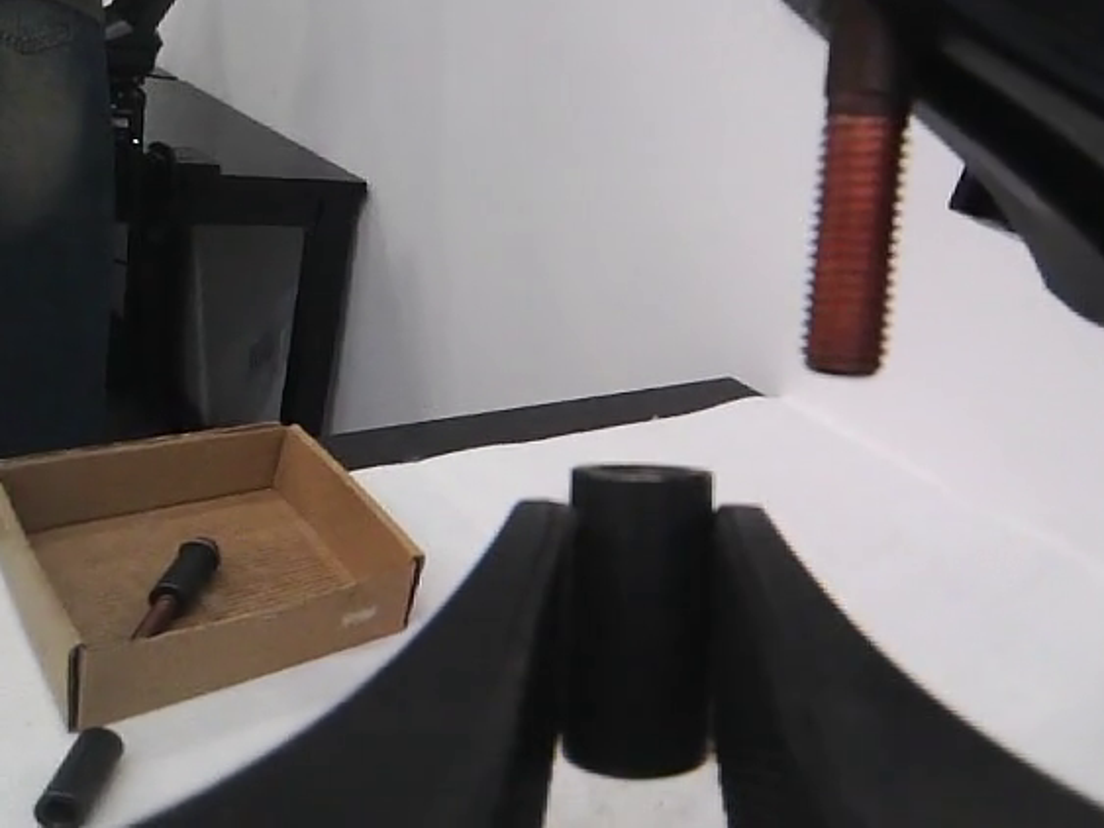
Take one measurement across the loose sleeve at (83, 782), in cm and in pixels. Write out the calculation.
Physical span ≈ 1.7 cm
Edge pixels: (58, 768), (101, 792)
Apparent span = √((101 − 58)² + (792 − 768)²) = 49 px
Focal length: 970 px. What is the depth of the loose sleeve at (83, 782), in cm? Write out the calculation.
Distance = focal length × physical span / apparent span = 970 × 1.7 / 49 = 33.7 cm
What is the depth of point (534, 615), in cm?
8.8
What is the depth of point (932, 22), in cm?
9.1
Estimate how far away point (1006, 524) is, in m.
0.738
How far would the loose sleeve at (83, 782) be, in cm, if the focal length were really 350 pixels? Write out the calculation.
Distance = focal length × physical span / apparent span = 350 × 1.7 / 49 = 12.1 cm
